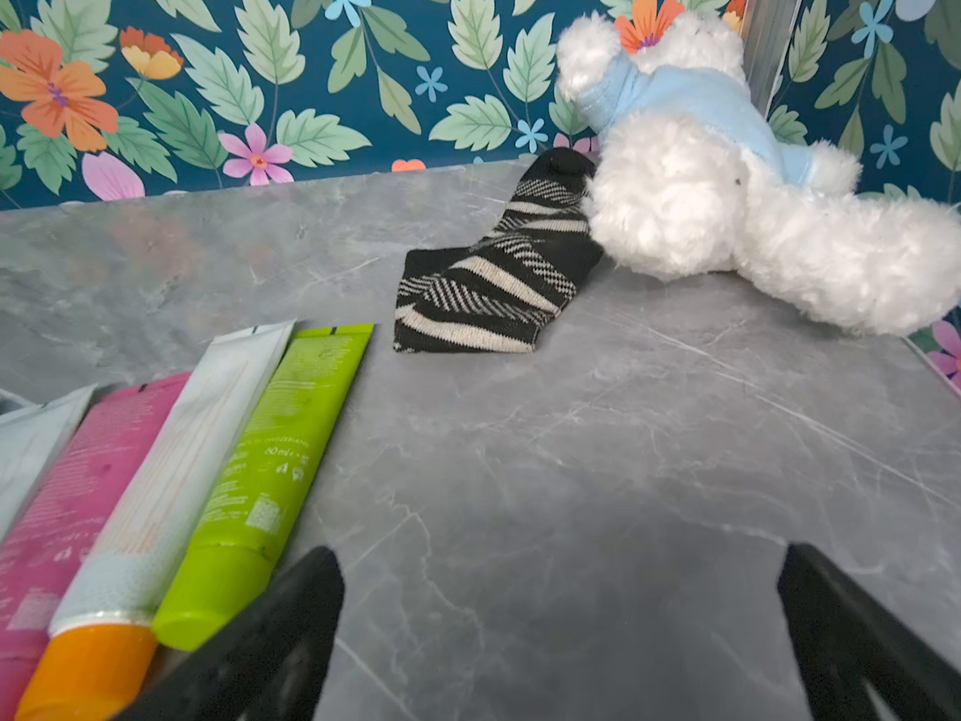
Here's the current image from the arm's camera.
how to center the jaws on the white plush bear near 721,201? left or right, up or down, how much
[metres] Tell me briefly.
Jog 0.076 m to the right and 0.041 m up.
distance camera the lime-green tube near 274,452
[metres] Tell me briefly.
Approximately 0.195 m.
How far is the black-and-white striped sock near 497,284 in front of your fingers, counting only the gripper's forward direction? [metres] Tell me briefly.
Roughly 0.188 m.
How far is it, along the gripper's heading, from the fingertips to the white plush bear near 721,201? [metres] Tell me briefly.
0.137 m or so.
How far is the lime-green tube near 274,452 displaced sideways from the gripper fingers? [metres] Tell me briefly.
Approximately 0.118 m to the left.
